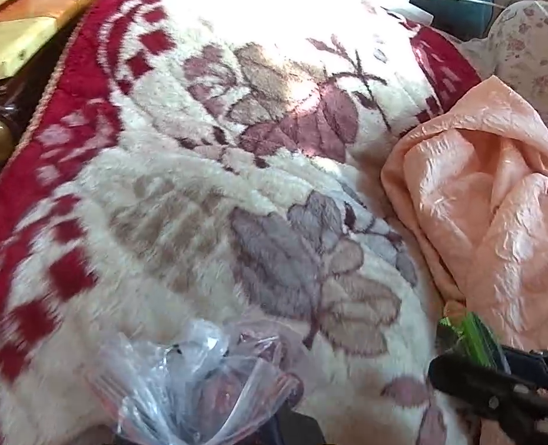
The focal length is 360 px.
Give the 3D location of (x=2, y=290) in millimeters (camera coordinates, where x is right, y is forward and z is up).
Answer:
(-149, 156, -31)

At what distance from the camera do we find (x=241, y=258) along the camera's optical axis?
0.706ft

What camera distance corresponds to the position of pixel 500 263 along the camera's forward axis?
0.768 ft

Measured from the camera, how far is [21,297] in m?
0.16

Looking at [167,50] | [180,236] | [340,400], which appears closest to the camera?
[340,400]

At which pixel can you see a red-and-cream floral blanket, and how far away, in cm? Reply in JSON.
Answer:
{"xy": [222, 123], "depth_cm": 32.2}

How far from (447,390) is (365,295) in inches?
4.09

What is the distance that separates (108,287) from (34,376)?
0.06 m

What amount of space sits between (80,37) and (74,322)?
29.2cm

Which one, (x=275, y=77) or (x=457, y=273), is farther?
(x=275, y=77)

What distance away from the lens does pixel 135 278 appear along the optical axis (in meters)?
0.18

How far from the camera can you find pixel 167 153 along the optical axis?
26.8cm

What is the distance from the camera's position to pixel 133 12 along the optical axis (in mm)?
300

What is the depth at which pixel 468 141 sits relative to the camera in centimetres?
32.7

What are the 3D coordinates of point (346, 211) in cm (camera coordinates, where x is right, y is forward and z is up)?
(5.8, 28.8, 1.0)

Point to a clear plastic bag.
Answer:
(198, 393)

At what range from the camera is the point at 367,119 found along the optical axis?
0.35m

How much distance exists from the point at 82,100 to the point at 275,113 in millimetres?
177

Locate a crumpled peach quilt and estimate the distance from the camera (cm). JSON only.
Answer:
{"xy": [511, 217], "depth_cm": 25.1}

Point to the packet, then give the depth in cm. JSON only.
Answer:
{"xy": [472, 334], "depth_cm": 15.4}

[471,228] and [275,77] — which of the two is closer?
[471,228]
